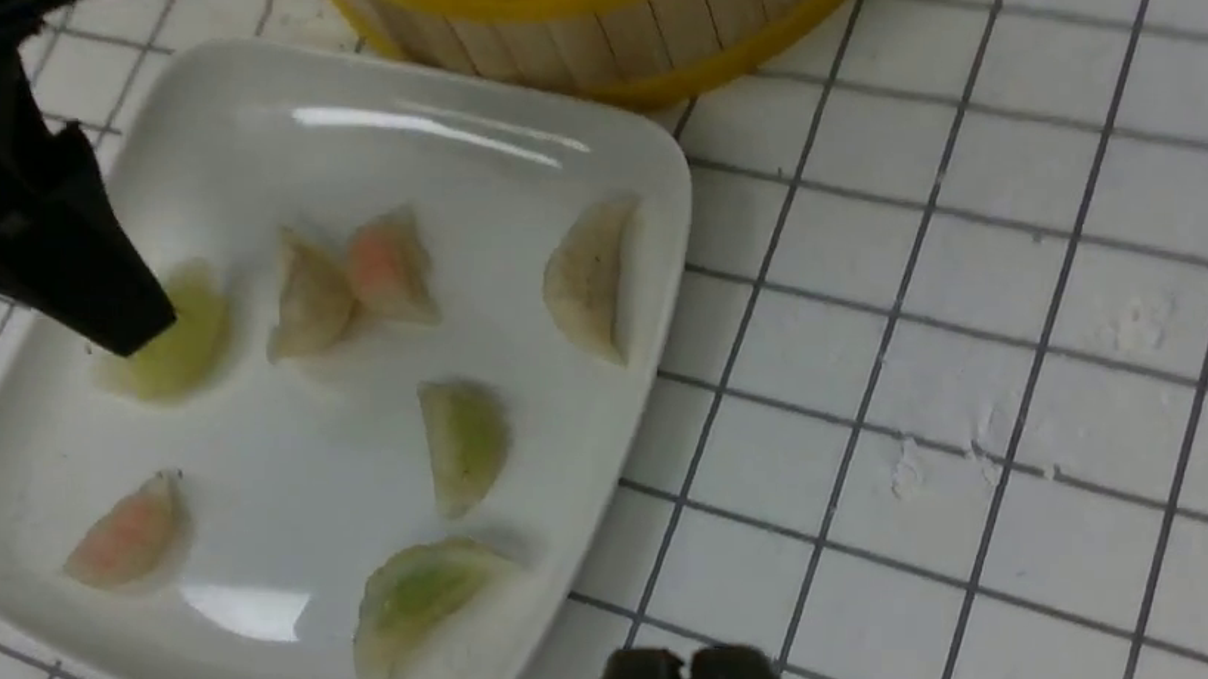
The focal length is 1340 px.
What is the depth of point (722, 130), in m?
0.481
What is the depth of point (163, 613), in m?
0.462
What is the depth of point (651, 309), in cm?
44.8
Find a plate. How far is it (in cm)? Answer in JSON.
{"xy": [285, 136], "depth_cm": 52.5}
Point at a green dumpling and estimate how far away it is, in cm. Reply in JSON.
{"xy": [423, 586], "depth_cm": 42.2}
